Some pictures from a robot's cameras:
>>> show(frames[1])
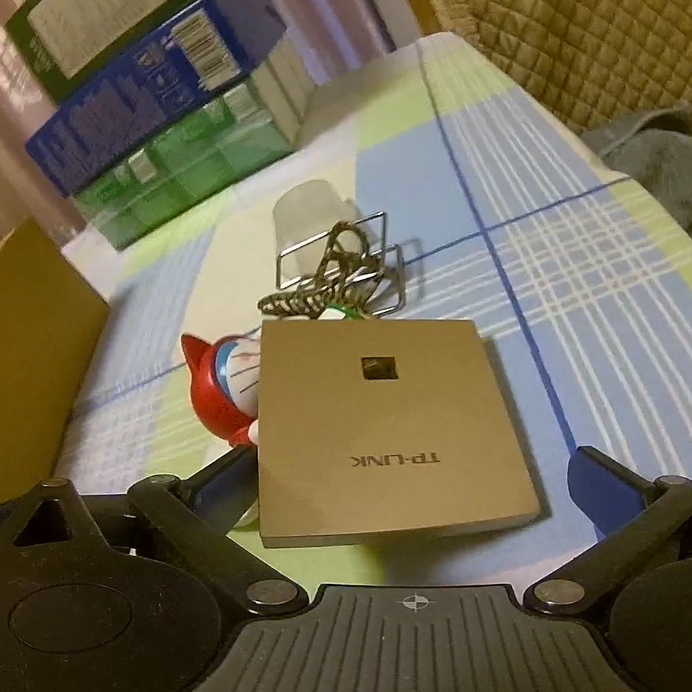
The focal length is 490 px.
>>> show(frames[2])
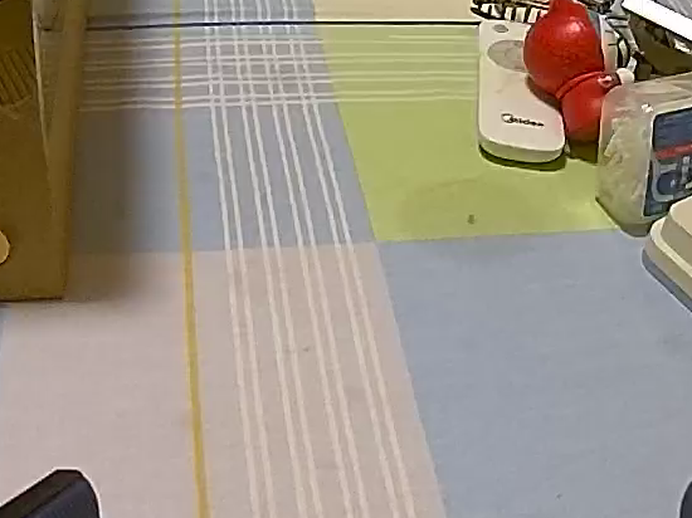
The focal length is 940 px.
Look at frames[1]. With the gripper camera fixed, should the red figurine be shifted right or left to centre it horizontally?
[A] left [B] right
B
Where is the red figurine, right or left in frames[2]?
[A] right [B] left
A
